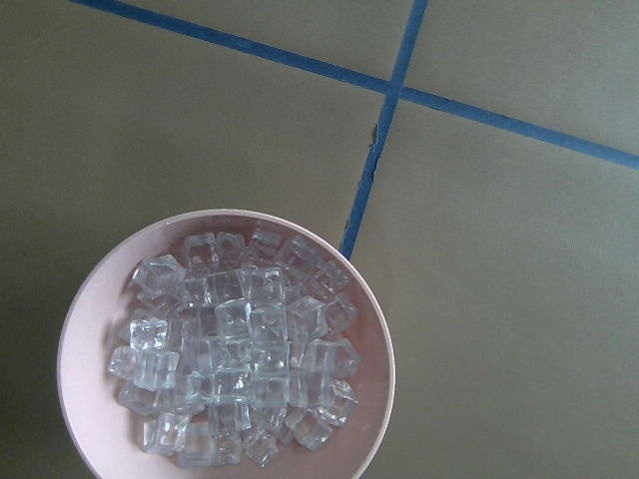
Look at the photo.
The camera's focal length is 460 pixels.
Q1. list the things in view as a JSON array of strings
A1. ["bowl", "clear cubes", "tiled surface"]

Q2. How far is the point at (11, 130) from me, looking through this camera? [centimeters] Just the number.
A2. 36.2

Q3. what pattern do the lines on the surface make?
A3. Blue lines cross each other to form a grid.

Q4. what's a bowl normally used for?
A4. A bowl is normally used for holding food or other loose items.

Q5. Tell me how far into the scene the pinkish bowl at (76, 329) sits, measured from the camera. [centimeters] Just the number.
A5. 28.2

